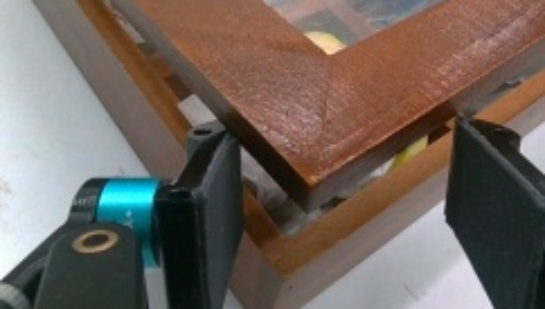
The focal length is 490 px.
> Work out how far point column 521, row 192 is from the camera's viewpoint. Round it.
Approximately 7 centimetres
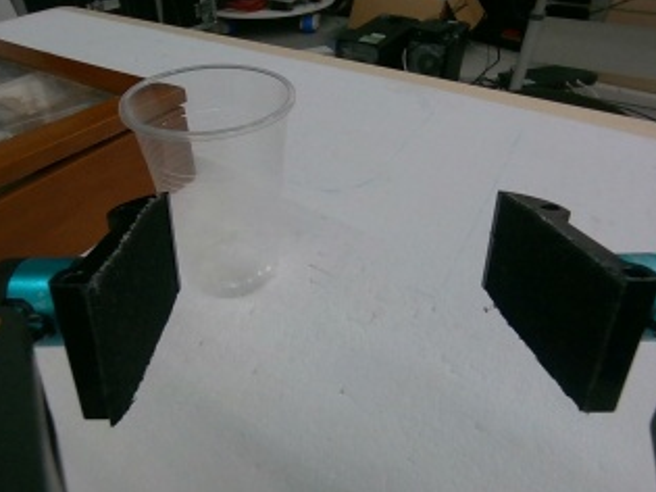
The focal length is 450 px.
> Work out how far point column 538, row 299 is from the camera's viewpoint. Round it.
Approximately 10 centimetres
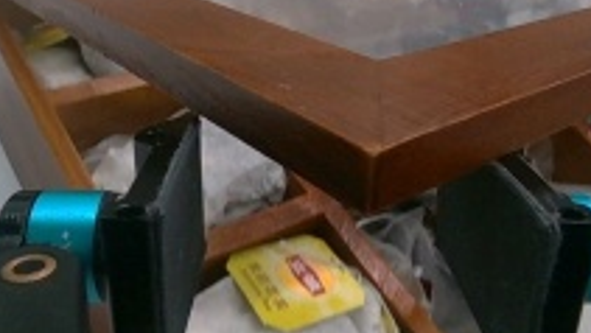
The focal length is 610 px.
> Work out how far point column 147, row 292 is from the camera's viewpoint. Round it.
Approximately 8 centimetres
